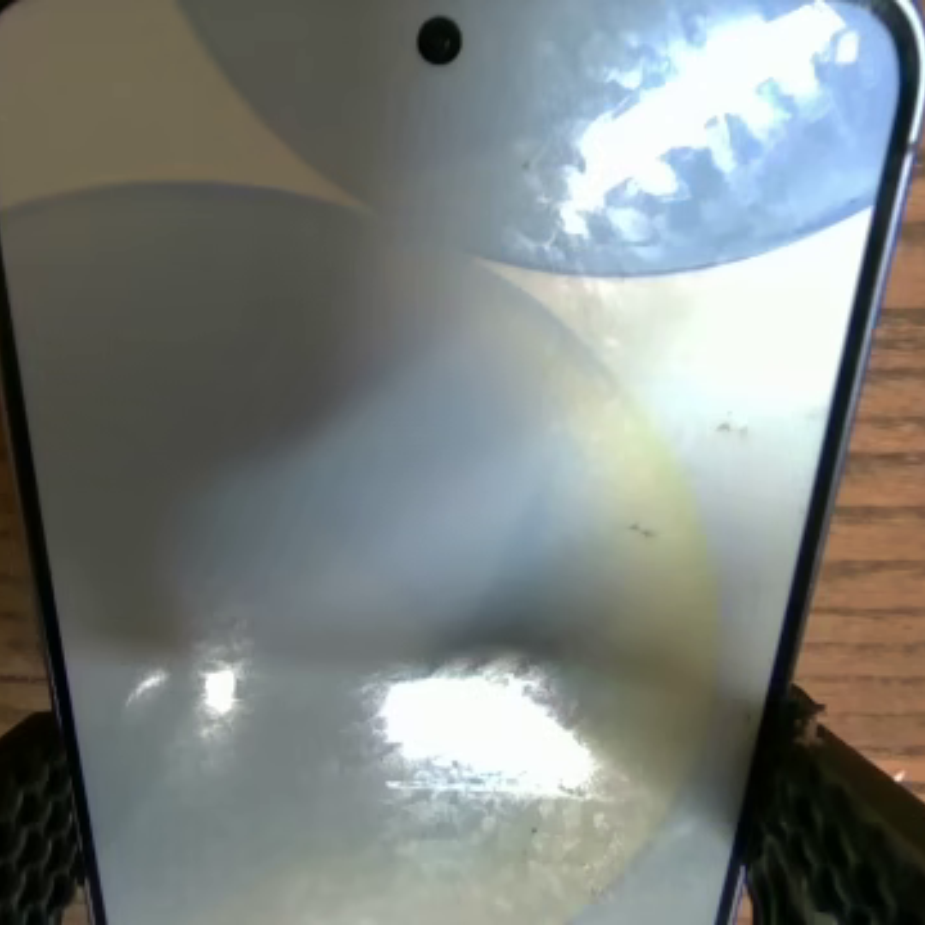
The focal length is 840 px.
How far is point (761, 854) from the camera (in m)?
0.089
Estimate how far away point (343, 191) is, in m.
0.068
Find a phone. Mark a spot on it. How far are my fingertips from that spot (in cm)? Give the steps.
Where the fingertips would meet: pixel (371, 760), depth: about 9.5 cm
Phone: pixel (438, 255), depth: about 6.9 cm
Ahead = object depth - fingertip depth = 6.9 - 9.5 = -2.6 cm
Right of the fingertips: about 0.6 cm
Down from the fingertips: about -5.1 cm
Distance = sqrt(ahead^2 + right^2 + down^2) = sqrt((-2.6)^2 + 0.6^2 + (-5.1)^2) = 5.8 cm
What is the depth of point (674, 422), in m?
0.074
